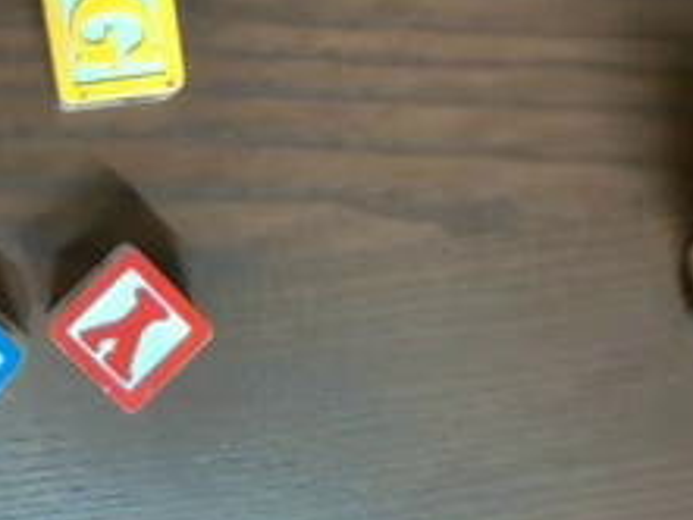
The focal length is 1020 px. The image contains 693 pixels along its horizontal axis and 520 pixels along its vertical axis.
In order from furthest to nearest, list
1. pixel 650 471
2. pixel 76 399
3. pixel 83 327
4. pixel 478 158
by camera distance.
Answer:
1. pixel 650 471
2. pixel 478 158
3. pixel 76 399
4. pixel 83 327

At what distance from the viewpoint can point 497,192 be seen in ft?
1.000

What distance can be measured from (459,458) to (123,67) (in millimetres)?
151

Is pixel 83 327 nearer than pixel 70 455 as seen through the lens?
Yes

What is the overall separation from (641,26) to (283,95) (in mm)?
109

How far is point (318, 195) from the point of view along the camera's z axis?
29.0cm

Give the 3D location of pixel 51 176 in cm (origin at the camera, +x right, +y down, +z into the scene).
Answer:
(-7.9, -2.2, 26.9)

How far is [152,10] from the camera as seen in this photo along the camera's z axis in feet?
0.799

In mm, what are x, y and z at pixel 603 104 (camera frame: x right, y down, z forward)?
(74, -45, 313)

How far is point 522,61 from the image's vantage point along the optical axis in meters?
0.304

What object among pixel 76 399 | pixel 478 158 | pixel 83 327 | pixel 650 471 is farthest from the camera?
pixel 650 471

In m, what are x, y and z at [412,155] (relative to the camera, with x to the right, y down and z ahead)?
(0.018, -0.029, 0.297)

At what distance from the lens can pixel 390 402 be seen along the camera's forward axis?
30.0cm

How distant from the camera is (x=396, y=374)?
0.300 metres

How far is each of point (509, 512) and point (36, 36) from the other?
195 mm

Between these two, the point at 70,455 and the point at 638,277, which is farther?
the point at 638,277

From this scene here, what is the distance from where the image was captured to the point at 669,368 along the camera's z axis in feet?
1.068

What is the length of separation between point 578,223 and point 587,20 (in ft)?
0.192

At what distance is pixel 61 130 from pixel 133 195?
2.6 cm

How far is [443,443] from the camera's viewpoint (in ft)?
1.004

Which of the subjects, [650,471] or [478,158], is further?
[650,471]

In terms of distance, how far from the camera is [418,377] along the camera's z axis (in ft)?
0.992

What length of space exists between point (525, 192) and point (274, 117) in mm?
78
